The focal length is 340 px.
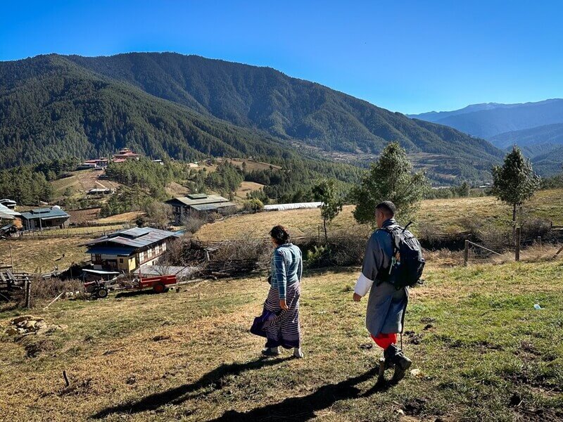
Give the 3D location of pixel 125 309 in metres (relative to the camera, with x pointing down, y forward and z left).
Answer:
(4.55, 15.96, 7.21)

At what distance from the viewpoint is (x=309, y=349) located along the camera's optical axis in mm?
6829

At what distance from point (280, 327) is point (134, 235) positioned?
33.5 metres

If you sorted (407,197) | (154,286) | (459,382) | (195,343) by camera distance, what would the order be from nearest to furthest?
(459,382)
(195,343)
(154,286)
(407,197)

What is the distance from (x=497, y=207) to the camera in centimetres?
4177

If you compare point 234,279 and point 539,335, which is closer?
point 539,335

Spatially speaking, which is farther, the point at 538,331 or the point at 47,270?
the point at 47,270

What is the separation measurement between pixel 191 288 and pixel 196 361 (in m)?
16.5

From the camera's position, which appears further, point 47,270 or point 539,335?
point 47,270

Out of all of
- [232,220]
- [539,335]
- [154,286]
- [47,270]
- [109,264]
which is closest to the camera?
[539,335]

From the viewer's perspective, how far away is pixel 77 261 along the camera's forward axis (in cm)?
4398

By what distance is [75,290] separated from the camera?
73.9 ft

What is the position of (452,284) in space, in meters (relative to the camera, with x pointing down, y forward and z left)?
(2.49, 11.62, -5.80)

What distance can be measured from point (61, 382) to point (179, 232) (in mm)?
39951

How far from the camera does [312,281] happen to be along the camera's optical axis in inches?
763

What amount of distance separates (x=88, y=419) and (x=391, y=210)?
554 cm

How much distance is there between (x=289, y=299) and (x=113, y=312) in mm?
11897

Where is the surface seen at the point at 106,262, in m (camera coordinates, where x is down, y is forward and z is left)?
(5.13, 34.16, 17.31)

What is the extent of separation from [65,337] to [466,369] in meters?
10.9

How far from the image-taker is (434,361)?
5672mm

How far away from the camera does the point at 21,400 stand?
637 cm

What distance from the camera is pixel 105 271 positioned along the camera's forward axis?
109 ft

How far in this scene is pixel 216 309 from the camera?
12.6m
